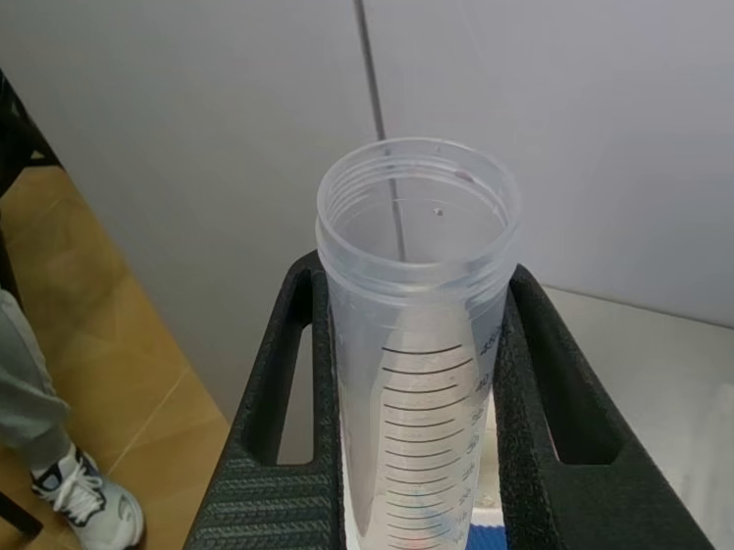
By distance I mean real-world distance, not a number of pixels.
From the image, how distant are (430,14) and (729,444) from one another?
11.11 inches

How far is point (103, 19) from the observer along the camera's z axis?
474 millimetres

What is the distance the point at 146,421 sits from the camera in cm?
140.0

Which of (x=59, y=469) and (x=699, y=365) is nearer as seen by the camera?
(x=699, y=365)

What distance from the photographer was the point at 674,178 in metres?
0.350

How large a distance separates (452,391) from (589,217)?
12.27 inches

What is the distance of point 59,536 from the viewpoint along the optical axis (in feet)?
4.115

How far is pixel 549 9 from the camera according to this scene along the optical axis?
0.313 meters

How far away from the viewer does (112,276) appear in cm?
174.6

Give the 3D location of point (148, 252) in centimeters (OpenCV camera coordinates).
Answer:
(-27.0, -2.7, 77.7)

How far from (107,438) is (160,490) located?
207 mm

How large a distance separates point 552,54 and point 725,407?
223 millimetres

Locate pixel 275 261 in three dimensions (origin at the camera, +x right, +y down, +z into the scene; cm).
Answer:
(-9.2, -1.3, 63.5)

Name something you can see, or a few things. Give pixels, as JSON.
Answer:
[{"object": "empty clear graduated test tube", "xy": [415, 354]}]

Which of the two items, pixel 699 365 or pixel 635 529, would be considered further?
pixel 699 365

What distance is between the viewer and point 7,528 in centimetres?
129.2

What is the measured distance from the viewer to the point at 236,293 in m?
0.736
